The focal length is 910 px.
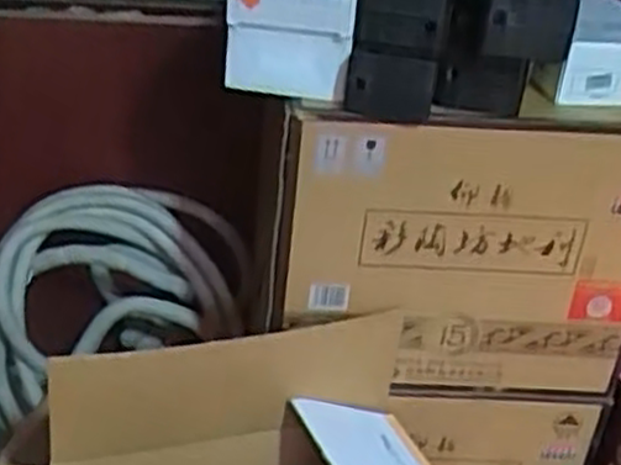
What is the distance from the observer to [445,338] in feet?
3.223

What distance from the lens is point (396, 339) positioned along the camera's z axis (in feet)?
3.203

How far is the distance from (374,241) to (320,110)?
0.504 ft

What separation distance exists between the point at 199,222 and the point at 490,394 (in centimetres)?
48.5

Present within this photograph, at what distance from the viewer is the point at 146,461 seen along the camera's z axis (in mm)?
902

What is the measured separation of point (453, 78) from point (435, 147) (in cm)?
6.4

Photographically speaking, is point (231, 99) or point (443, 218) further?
point (231, 99)

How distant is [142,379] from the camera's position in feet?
2.780

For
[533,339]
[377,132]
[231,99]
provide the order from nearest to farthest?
[377,132] < [533,339] < [231,99]

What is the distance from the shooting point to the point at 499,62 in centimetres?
86.2

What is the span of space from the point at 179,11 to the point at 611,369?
65.7 cm

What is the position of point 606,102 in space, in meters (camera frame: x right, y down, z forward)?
(0.289, -0.126, 0.944)

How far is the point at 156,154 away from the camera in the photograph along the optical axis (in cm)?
126.0

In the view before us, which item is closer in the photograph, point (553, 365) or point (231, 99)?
point (553, 365)

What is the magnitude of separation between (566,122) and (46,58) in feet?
2.199

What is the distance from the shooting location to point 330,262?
37.01 inches

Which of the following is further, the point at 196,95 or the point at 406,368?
the point at 196,95

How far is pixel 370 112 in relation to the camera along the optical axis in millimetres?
856

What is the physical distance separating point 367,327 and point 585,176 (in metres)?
0.258

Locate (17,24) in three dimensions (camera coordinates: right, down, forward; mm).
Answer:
(-378, -269, 1163)

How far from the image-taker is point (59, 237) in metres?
1.223

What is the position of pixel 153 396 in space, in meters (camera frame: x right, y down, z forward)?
(-0.151, 0.159, 0.863)

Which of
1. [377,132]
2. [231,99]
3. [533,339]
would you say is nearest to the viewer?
[377,132]
